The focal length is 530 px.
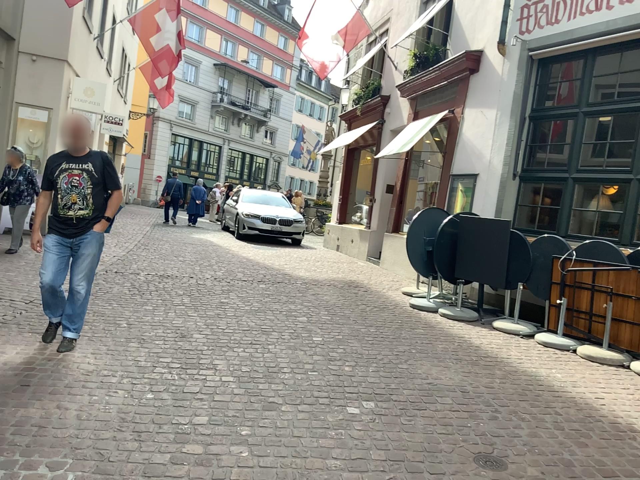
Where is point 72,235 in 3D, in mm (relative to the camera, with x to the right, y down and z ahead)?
(-1750, -38, 3852)

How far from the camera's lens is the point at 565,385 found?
13.4ft

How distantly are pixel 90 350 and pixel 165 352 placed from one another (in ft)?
1.76

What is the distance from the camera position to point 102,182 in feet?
12.8

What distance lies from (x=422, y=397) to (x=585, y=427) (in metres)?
0.99

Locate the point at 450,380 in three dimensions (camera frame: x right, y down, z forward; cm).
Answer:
(100, 104, 395)

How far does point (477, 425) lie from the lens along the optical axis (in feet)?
10.5

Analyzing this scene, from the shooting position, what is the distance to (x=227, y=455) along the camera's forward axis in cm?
261

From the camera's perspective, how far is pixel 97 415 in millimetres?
2910

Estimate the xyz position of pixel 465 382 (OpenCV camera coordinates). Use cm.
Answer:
(110, 105, 393)

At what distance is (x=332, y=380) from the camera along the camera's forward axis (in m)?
3.75

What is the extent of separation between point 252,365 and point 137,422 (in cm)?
117

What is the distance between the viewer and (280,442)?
9.09ft

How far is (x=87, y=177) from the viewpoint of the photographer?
12.5 feet

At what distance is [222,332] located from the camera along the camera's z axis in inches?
186

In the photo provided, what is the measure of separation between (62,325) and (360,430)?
2.42 metres
